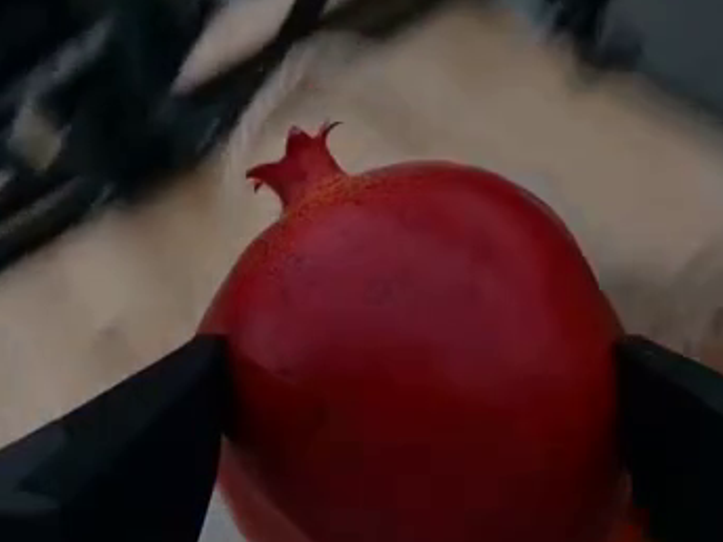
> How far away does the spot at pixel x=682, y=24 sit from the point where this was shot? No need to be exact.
63 centimeters
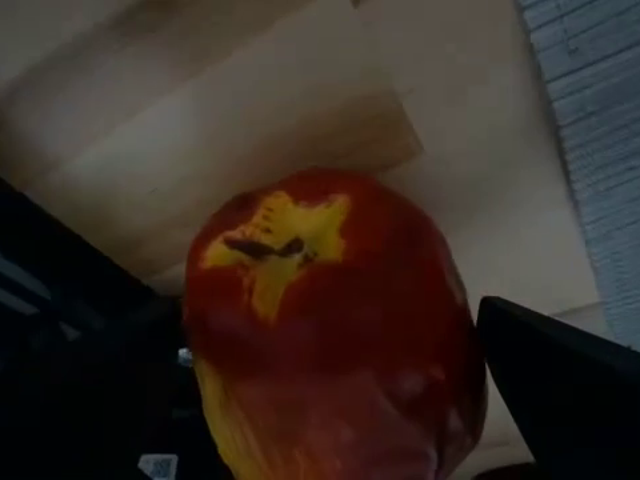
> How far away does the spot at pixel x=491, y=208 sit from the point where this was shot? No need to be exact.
13 centimeters
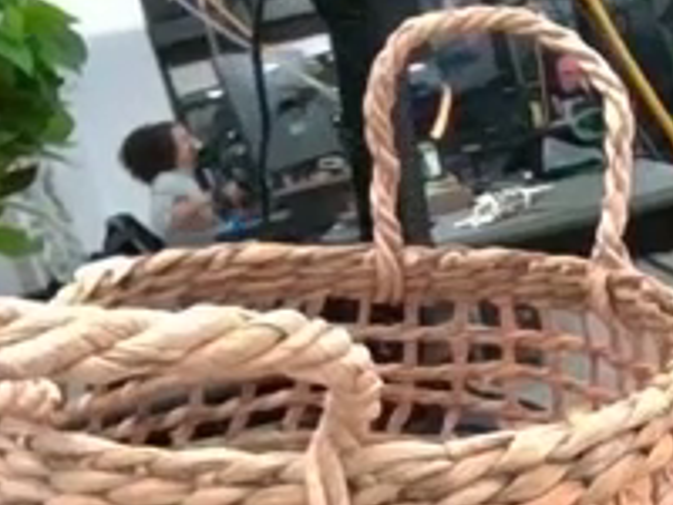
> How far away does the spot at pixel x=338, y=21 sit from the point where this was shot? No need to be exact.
71 centimeters
